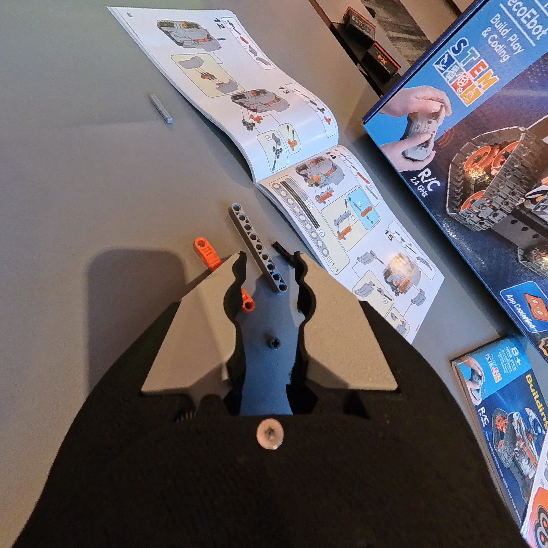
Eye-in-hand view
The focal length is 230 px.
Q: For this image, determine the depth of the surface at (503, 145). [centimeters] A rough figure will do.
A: about 20 centimeters
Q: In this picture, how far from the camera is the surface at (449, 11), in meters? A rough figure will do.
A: about 3.80 meters
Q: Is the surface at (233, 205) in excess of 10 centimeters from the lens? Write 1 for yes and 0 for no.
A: 1
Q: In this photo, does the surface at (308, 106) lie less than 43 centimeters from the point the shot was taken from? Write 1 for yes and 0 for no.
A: 1
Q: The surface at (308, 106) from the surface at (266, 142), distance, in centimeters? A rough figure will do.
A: about 8 centimeters
